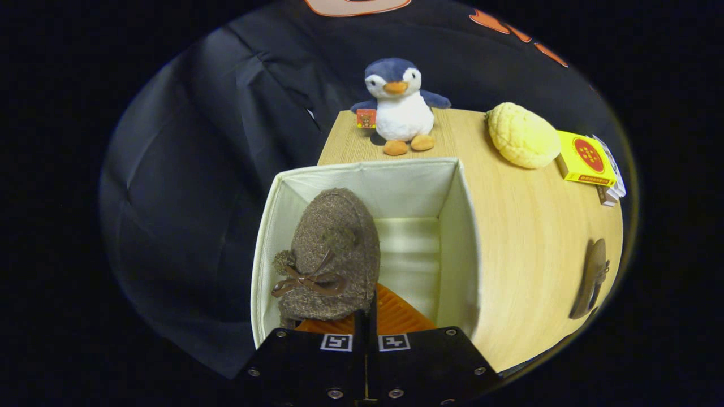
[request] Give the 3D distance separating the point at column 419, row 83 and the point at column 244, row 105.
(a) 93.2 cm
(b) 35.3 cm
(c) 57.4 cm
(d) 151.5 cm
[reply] c
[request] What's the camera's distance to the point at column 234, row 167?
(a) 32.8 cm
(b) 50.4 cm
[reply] b
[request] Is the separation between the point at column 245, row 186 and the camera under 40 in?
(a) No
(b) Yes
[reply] b
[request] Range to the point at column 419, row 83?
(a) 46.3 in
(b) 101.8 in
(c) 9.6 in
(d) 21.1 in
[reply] c
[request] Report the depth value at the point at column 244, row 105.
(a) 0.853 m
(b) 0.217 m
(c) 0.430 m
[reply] c
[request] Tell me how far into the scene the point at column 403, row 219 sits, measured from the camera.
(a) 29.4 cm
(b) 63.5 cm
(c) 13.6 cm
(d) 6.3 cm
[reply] a
